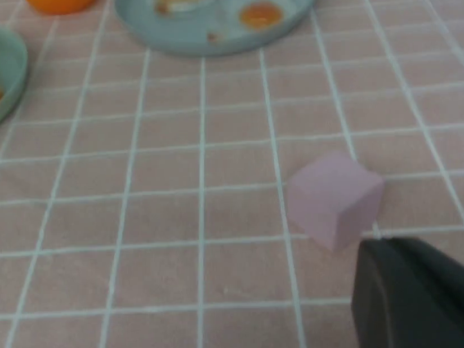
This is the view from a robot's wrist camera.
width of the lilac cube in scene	5cm
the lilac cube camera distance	26cm
